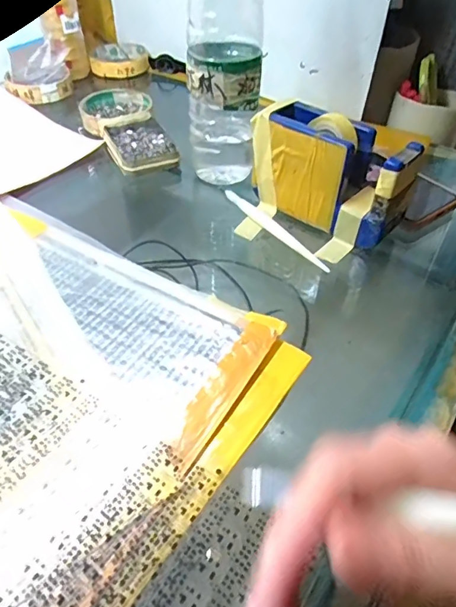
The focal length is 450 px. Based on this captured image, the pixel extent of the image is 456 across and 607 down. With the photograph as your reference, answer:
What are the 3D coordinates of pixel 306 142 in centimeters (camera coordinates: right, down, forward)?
(6.2, -12.8, 36.0)

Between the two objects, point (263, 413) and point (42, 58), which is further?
point (42, 58)

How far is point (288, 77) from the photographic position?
1.881 ft

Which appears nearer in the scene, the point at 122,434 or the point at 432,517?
the point at 432,517

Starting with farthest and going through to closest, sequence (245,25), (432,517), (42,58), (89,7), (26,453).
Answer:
(89,7) > (42,58) > (245,25) > (26,453) > (432,517)

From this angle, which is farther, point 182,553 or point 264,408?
point 264,408

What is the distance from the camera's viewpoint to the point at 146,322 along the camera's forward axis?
31.4 centimetres

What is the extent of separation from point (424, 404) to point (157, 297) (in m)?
0.19

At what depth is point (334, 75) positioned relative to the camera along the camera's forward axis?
53.4 centimetres

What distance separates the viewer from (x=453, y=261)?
59.3cm

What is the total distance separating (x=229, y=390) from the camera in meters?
0.27

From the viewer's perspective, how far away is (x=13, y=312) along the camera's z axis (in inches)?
12.39

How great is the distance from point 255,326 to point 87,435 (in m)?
0.12

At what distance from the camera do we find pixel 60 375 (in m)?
0.28

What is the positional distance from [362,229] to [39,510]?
11.73 inches

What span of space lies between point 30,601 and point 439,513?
6.87 inches

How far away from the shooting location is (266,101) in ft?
1.98

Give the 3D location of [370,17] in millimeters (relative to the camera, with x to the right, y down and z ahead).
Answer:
(148, -298, 472)

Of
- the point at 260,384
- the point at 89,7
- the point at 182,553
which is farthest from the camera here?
the point at 89,7

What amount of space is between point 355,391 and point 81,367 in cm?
34.3

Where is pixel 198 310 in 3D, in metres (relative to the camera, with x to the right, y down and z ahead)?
(-0.021, 0.005, 0.319)

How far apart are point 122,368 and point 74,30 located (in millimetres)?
535

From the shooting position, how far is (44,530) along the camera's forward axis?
0.710ft
